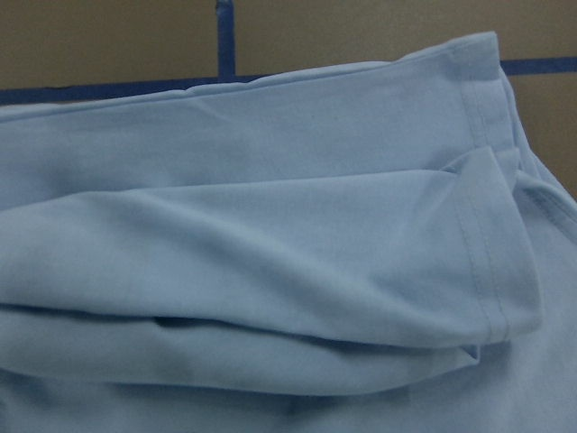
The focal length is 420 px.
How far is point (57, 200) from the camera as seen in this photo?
19.8 cm

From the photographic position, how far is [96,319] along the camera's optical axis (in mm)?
172

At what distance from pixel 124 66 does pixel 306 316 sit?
0.172m

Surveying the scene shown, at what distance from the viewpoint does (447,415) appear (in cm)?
17.7

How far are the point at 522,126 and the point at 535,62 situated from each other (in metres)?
0.052

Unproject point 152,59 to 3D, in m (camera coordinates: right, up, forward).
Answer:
(-0.078, 0.089, 0.238)

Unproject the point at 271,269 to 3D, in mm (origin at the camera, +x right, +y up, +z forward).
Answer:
(-8, -24, 186)

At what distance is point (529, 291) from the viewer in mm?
180

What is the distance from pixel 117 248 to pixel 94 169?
5.3 centimetres

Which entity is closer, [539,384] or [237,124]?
[539,384]

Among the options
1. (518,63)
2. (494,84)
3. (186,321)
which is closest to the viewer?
(186,321)

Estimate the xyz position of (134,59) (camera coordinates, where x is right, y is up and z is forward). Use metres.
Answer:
(-0.088, 0.089, 0.238)

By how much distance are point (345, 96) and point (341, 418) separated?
0.154 m

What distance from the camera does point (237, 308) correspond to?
0.591 feet

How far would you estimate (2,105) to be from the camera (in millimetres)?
229

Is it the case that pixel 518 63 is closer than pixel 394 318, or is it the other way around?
pixel 394 318

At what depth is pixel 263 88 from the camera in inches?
8.59

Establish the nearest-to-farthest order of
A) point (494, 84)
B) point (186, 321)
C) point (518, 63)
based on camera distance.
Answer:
point (186, 321), point (494, 84), point (518, 63)

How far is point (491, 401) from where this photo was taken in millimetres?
178

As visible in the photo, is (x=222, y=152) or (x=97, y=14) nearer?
(x=222, y=152)

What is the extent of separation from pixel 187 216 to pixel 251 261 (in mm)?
36

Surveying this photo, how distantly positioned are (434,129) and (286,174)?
0.259 feet

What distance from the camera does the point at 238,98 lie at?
0.217m
